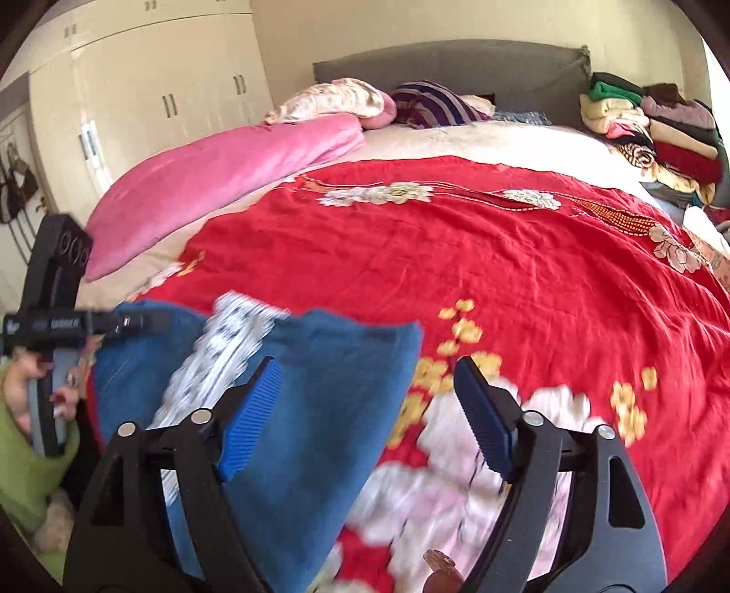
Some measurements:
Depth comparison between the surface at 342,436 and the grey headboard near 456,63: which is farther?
the grey headboard near 456,63
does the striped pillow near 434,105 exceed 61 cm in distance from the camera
yes
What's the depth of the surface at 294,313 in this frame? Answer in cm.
about 26.4 cm
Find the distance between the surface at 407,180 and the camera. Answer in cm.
about 51.5 cm
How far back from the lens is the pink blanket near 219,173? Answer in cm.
about 67.1 cm
